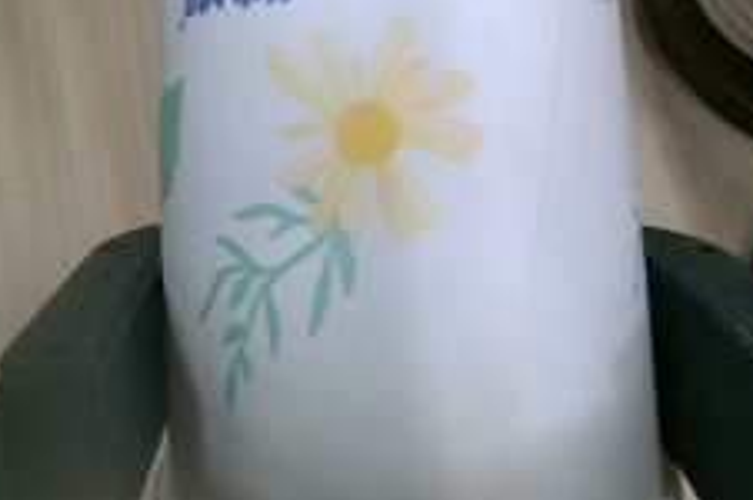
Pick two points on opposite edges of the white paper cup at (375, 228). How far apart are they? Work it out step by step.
True span ≈ 4.3 cm
Edge pixels: (164, 228), (638, 228)
Apparent span = 638 - 164 = 474 px
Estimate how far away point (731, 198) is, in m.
0.188
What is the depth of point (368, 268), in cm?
5.8
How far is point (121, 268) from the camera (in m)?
0.077
